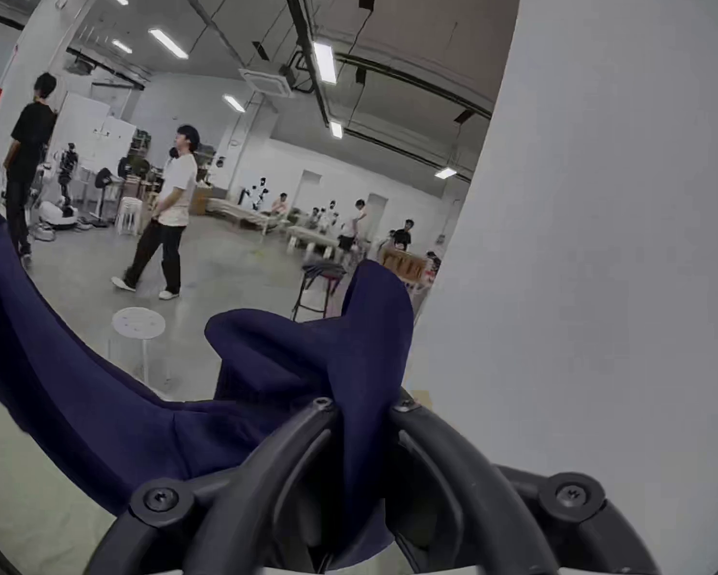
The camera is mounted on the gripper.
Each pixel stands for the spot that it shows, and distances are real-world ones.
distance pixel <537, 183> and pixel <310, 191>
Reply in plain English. About 5.60 m, straight-line.
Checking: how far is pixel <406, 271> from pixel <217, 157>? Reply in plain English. I'd say 4.94 m.
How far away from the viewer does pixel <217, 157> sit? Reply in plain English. 5.30 m or so.
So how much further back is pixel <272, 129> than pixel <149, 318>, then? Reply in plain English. By about 4.07 m.
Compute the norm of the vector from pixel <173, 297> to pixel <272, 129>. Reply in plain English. Roughly 4.66 m in a straight line.
